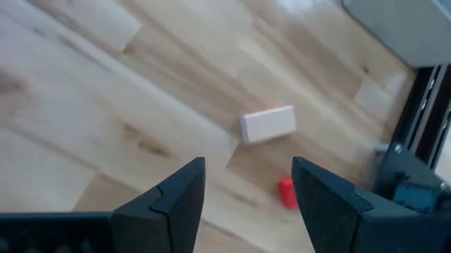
- the tan block seen at (268,124) lateral displacement: right by 31 millimetres
- TCP to the tan block seen at (268,124) along tool axis: 139 millimetres
- L/R offset to the red block seen at (287,192): right by 54 millimetres
